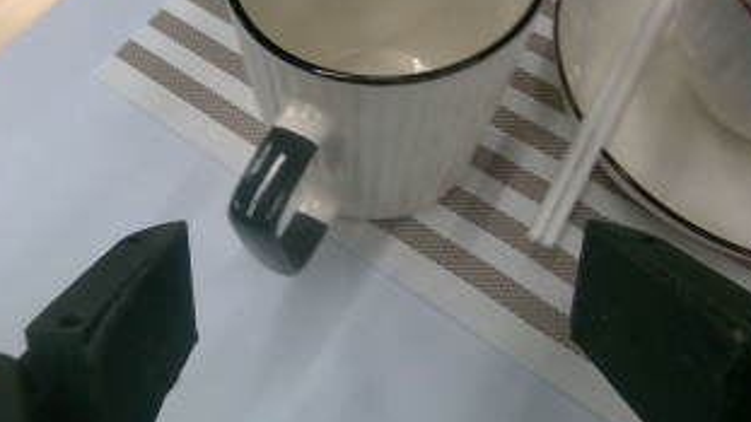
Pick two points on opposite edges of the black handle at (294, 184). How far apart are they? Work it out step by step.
Physical size ≈ 3.3 cm
Edges: (255, 254), (316, 147)
Size in pixels = √((316 - 255)² + (254 - 147)²) = 123 px
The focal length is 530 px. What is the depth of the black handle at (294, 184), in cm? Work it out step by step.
Depth = focal length × physical size / size in pixels = 530 × 3.3 / 123 = 14.2 cm
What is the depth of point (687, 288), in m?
0.071
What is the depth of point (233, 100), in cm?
23.8
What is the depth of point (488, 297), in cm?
20.0
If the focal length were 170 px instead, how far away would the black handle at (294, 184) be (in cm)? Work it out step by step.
Depth = focal length × physical size / size in pixels = 170 × 3.3 / 123 = 4.6 cm
